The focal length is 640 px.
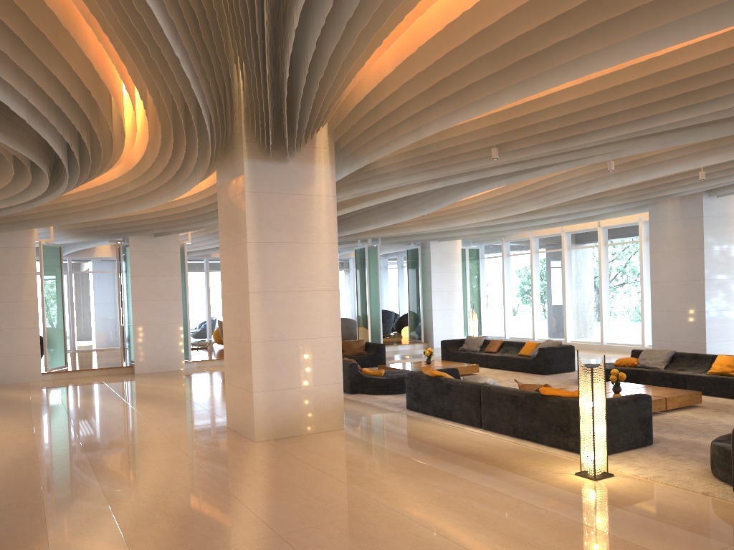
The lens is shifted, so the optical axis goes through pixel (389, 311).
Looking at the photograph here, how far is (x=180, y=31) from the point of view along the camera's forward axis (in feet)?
14.1

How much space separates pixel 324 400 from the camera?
27.6 feet

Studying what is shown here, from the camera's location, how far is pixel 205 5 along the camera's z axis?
4.47m

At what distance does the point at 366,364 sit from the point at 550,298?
720 cm

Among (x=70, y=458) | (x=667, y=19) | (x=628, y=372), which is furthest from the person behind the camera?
(x=628, y=372)

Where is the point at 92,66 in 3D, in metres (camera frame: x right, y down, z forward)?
(-2.91, -2.40, 6.24)

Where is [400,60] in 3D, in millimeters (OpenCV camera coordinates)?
(105, -2324, 5876)

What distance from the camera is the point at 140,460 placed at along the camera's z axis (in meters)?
7.20

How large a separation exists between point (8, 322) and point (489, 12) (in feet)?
47.1

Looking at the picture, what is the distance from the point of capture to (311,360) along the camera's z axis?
8.32 m

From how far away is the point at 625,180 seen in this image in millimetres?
10725

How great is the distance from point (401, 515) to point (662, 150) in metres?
7.05

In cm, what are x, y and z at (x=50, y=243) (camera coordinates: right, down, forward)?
(-845, -169, 1587)

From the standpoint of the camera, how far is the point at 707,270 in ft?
41.2

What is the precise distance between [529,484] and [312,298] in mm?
3821

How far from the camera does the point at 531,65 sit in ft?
17.6

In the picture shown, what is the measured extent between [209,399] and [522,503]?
760cm

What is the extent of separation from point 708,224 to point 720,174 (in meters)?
2.11

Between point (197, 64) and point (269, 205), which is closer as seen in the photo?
point (197, 64)

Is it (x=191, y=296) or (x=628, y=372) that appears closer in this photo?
(x=628, y=372)

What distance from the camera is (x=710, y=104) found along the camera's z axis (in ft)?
20.9

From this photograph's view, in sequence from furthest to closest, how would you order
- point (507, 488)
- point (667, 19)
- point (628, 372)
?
point (628, 372), point (507, 488), point (667, 19)

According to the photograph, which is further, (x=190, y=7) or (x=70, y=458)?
(x=70, y=458)
